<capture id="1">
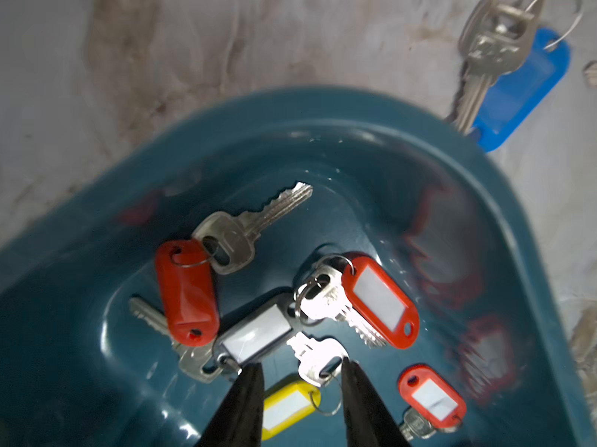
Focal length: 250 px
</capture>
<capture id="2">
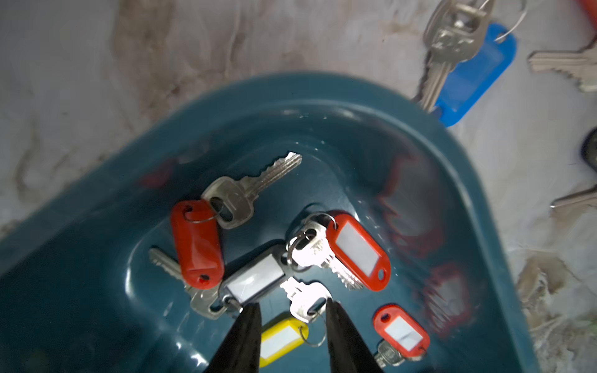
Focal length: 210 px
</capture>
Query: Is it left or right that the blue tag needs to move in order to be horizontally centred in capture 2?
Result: Left
